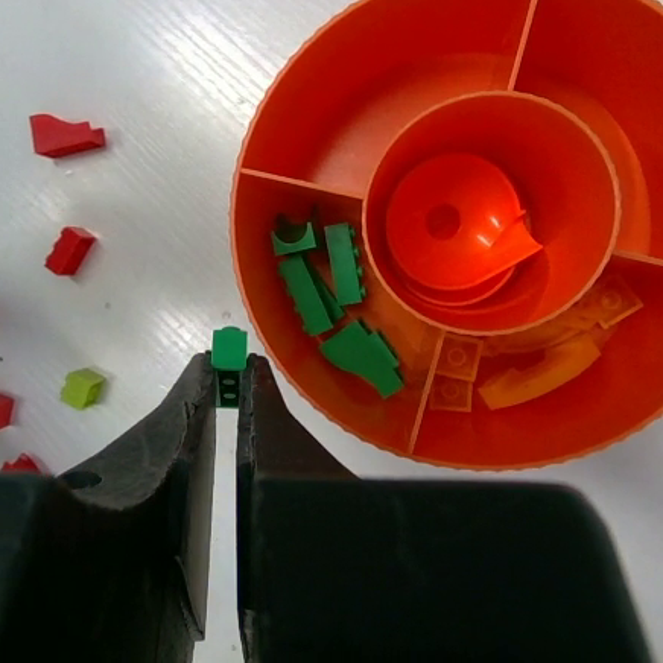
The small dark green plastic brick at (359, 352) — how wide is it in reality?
0.7 inches

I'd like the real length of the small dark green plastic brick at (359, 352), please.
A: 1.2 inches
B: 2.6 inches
A: 1.2 inches

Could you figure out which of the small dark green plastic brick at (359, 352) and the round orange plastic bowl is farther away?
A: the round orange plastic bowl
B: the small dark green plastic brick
B: the small dark green plastic brick

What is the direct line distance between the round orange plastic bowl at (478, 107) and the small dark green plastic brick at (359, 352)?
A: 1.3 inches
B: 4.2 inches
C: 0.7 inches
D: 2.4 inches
B: 4.2 inches

